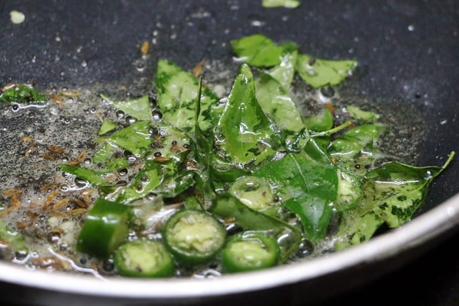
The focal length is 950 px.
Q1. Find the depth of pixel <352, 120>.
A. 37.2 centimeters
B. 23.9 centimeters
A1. B

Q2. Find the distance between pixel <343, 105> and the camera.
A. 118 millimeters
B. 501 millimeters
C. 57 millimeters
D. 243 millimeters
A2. D

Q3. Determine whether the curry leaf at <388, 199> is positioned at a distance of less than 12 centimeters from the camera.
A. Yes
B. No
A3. B

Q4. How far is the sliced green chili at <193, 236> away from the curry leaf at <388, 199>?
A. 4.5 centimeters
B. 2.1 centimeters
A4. A

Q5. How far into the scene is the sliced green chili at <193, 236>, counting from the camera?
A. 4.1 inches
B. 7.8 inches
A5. B

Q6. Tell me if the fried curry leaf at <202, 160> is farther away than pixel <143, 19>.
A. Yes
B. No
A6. B

